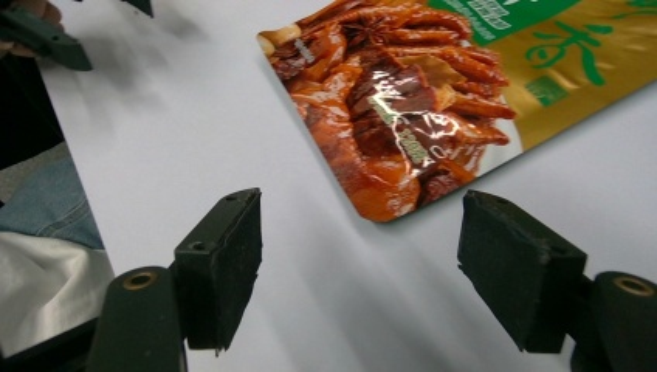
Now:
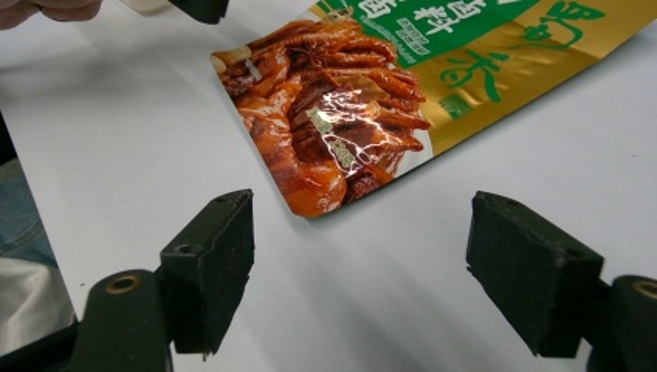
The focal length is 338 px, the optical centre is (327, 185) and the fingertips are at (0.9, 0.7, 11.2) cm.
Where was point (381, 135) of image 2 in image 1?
[457, 125]
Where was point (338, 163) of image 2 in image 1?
[408, 158]
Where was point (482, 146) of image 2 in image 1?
[583, 139]
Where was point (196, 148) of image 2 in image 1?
[245, 137]
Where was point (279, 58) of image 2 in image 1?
[333, 36]
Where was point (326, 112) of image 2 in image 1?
[390, 98]
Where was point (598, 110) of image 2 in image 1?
out of view
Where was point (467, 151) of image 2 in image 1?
[565, 145]
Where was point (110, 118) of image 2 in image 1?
[153, 102]
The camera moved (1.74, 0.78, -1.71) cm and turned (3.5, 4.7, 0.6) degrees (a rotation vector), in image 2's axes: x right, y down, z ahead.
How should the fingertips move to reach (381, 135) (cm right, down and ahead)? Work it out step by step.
Same point in image 1: (457, 125)
Lens distortion: small
With the camera's turn undone = (457, 125) rotated by (-3.5, -4.7, -0.6) degrees = (425, 146)
Disparity in x = 425 - 381 = 44 px
Pixels from centre = 425 - 327 = 98 px
Depth = (focal length * move right - pixels from centre * move ahead) / disparity = (338 * 1.74 - 98 * (-1.71)) / 44 = (588.12 - (-167.58)) / 44 = 755.7 / 44 = 17.2 cm
Right of the camera = (x - centre x) * depth / focal length = (381 - 327) * 17.2 / 338 = 2.7 cm
Down from the camera = (y - centre y) * depth / focal length = (135 - 185) * 17.2 / 338 = -2.5 cm
Offset = (right, down, depth) - fingertips = (2.7, -2.5, 17.2) - (0.9, 0.7, 11.2) = (1.8, -3.2, 6.0) cm
Between the fingers? no
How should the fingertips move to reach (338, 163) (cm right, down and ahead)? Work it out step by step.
Same point in image 1: (408, 158)
Lens distortion: small
With the camera's turn undone = (408, 158) rotated by (-3.5, -4.7, -0.6) degrees = (379, 178)
Disparity in x = 379 - 338 = 41 px
Pixels from centre = 379 - 327 = 52 px
Depth = (focal length * move right - pixels from centre * move ahead) / disparity = (338 * 1.74 - 52 * (-1.71)) / 41 = (588.12 - (-88.92)) / 41 = 677.04 / 41 = 16.5 cm
Right of the camera = (x - centre x) * depth / focal length = (338 - 327) * 16.5 / 338 = 0.5 cm
Down from the camera = (y - centre y) * depth / focal length = (163 - 185) * 16.5 / 338 = -1.1 cm
Offset = (right, down, depth) - fingertips = (0.5, -1.1, 16.5) - (0.9, 0.7, 11.2) = (-0.4, -1.8, 5.3) cm
Between the fingers? no
